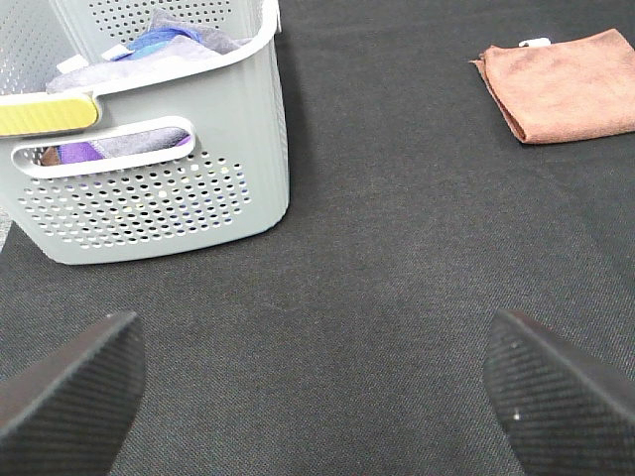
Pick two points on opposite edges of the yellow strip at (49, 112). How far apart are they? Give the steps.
Real size ≈ 2.2 cm
Edge pixels: (49, 94), (50, 132)
Size in pixels = √((50 - 49)² + (132 - 94)²) = 38 px
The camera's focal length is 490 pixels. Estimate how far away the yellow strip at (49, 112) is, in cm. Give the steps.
Distance from the camera = focal length · real size / size in pixels = 490 · 2.2 / 38 = 28.4 cm
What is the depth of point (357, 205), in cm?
45.4
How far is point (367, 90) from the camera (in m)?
0.564
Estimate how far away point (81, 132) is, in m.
0.305
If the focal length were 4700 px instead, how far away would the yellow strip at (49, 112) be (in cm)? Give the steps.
Distance from the camera = focal length · real size / size in pixels = 4700 · 2.2 / 38 = 272.1 cm
